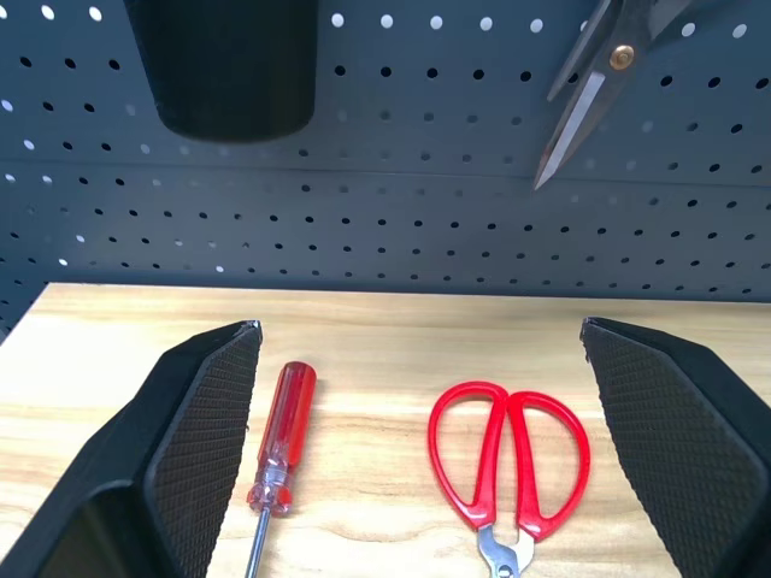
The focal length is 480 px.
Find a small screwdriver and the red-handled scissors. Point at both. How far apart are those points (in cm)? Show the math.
Small screwdriver: at (269, 496), depth: about 22.1 cm
Red-handled scissors: at (510, 560), depth: about 21.6 cm
Offset in the image plane: about 11.4 cm
Depth offset = 22.1 - 21.6 = 0.5 cm
Straight-line distance = sqrt(offset in the image plane^2 + depth offset^2) = sqrt(11.4^2 + 0.5^2) = 11.4 cm
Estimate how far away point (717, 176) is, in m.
0.270
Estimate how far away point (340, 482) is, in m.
0.253
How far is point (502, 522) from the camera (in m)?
0.236
